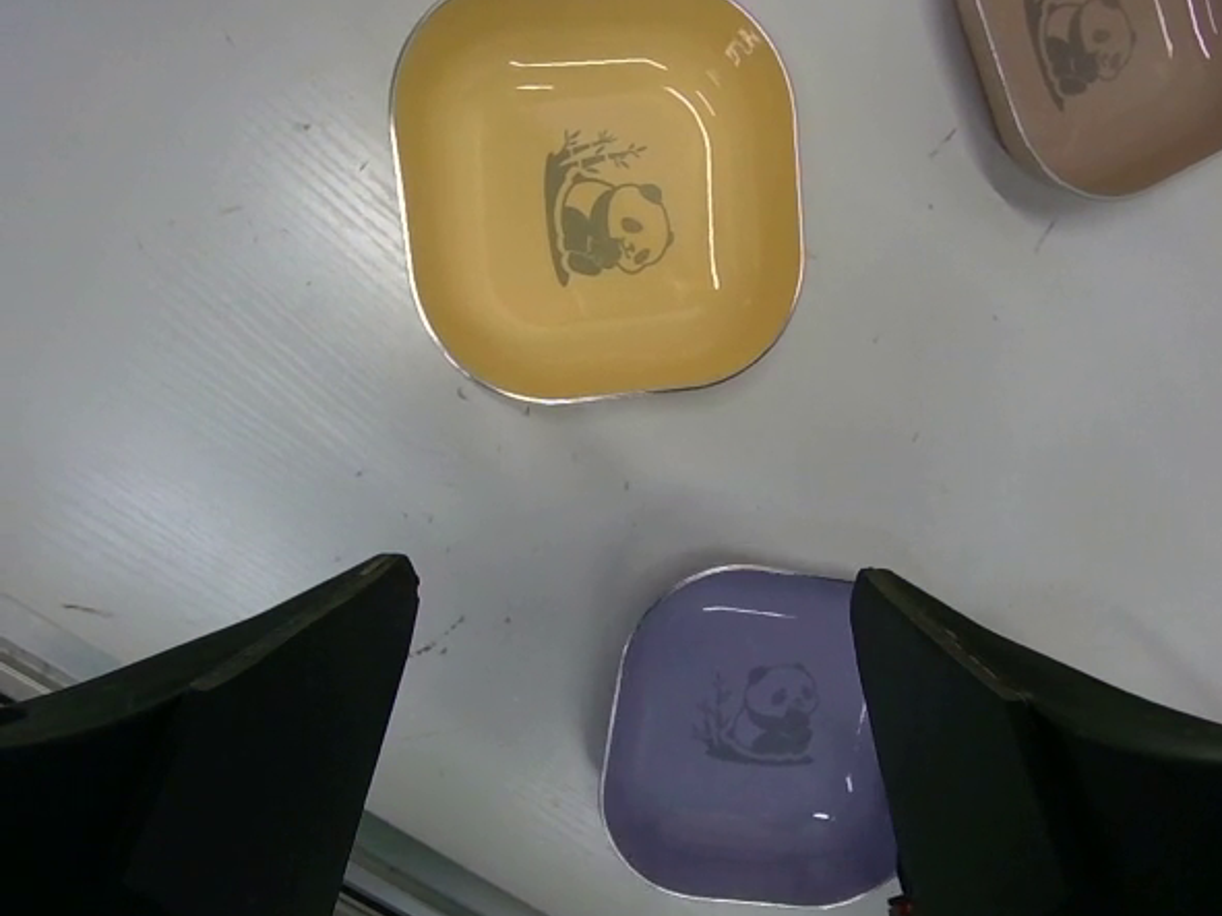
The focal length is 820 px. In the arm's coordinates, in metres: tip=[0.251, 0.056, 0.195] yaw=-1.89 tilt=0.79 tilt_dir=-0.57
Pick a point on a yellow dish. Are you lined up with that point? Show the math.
Yellow dish: at (598, 187)
Where the gripper would land if lowered straight down: (536, 472)
Gap right in the image ≈ 0.024 m
Gap up in the image ≈ 0.111 m
Image right, in the arm's axes = (cos(yaw), sin(yaw)) = (cos(-1.89), sin(-1.89)) = (-0.314, -0.949)
Image up, in the arm's axes = (-sin(yaw), cos(yaw)) = (0.949, -0.314)
Move = gap right × image right + gap up × image up = 0.024 × (-0.314, -0.949) + 0.111 × (0.949, -0.314) = (0.098, -0.058) m
Goal = tip + move = (0.251, 0.056) + (0.098, -0.058) = (0.349, -0.002) m
Distance to move = √(0.098² + (-0.058)²) = 0.114 m
Lined up (within 0.02 m)? 0.114 ≥ 0.02, so no
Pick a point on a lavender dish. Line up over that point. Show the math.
Lavender dish: at (743, 739)
Where the gripper would land if lowered straight down: (536, 472)
Gap right in the image ≈ 0.091 m
Gap up in the image ≈ -0.122 m
Image right, in the arm's axes = (cos(yaw), sin(yaw)) = (cos(-1.89), sin(-1.89)) = (-0.314, -0.949)
Image up, in the arm's axes = (-sin(yaw), cos(yaw)) = (0.949, -0.314)
Move = gap right × image right + gap up × image up = 0.091 × (-0.314, -0.949) + (-0.122) × (0.949, -0.314) = (-0.144, -0.048) m
Goal = tip + move = (0.251, 0.056) + (-0.144, -0.048) = (0.107, 0.008) m
Distance to move = √((-0.144)² + (-0.048)²) = 0.152 m
Already lined up (within 0.02 m)? 0.152 ≥ 0.02, so no
